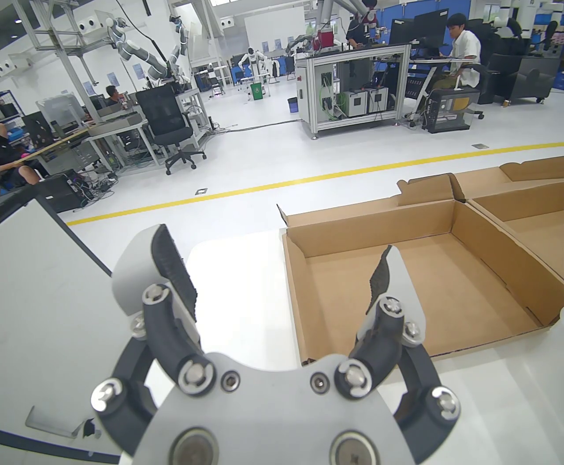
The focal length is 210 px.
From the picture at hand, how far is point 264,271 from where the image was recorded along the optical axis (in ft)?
1.350

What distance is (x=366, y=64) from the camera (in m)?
2.956

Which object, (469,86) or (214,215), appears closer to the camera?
(214,215)

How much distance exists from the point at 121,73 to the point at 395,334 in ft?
18.862

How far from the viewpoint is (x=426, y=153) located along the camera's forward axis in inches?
86.22

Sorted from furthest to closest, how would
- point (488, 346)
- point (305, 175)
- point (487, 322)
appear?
1. point (305, 175)
2. point (487, 322)
3. point (488, 346)

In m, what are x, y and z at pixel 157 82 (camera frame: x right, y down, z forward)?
(-1.943, -2.528, 3.310)

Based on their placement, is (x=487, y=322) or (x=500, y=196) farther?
(x=500, y=196)

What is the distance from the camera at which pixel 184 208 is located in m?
2.190

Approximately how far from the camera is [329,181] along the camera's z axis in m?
2.084

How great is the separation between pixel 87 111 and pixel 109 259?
357.5cm

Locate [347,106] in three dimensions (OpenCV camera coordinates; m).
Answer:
(1.014, -1.806, 2.888)

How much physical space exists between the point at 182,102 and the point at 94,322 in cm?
364.0

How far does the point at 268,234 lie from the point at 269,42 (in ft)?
22.507

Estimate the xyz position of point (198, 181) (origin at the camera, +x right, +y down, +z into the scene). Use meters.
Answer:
(-0.971, -0.691, 2.659)

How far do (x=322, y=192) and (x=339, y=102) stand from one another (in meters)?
1.931

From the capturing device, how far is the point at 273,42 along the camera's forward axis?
5.170m

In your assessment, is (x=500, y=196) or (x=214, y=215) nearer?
(x=500, y=196)

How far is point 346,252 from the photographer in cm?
39.9

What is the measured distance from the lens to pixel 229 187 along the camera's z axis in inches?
93.39

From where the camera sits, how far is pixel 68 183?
8.626 feet

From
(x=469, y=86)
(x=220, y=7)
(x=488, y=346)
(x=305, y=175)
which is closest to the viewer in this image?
(x=488, y=346)

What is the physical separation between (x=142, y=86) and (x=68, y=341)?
4961 millimetres
